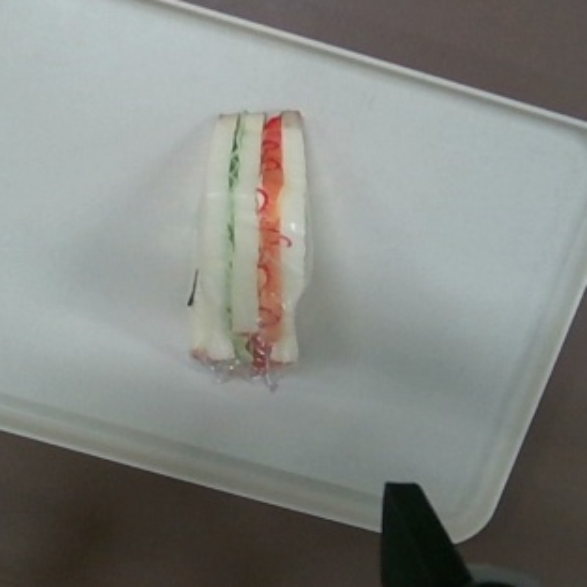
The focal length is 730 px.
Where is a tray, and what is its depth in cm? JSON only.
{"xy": [462, 203], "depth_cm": 40.7}
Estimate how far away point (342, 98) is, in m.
0.397
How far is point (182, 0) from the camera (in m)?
0.389
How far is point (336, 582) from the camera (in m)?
0.461
